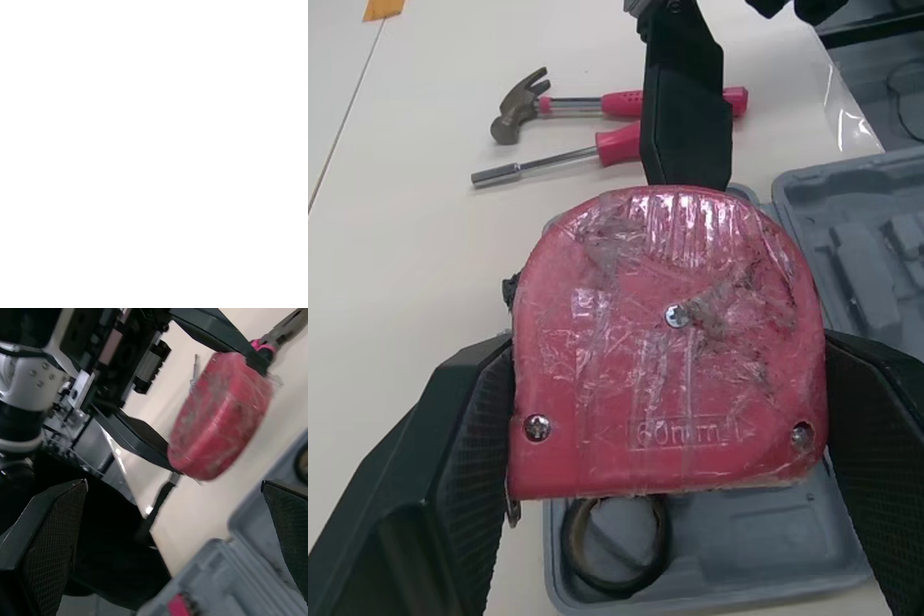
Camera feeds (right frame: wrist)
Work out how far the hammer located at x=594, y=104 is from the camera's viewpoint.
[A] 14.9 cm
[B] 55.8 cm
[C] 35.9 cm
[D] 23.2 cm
[C] 35.9 cm

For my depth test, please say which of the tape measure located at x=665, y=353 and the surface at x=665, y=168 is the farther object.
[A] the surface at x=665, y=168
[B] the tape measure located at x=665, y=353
[A] the surface at x=665, y=168

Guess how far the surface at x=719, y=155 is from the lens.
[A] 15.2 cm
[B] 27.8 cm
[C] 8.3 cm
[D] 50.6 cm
[A] 15.2 cm

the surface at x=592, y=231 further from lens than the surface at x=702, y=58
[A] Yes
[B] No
[B] No

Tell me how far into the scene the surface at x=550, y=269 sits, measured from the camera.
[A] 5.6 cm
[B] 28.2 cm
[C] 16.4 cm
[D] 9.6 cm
[D] 9.6 cm

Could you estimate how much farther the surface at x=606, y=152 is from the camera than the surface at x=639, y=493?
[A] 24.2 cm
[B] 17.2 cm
[A] 24.2 cm

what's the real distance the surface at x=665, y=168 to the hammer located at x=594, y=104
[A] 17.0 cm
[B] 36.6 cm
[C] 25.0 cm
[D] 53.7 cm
[C] 25.0 cm

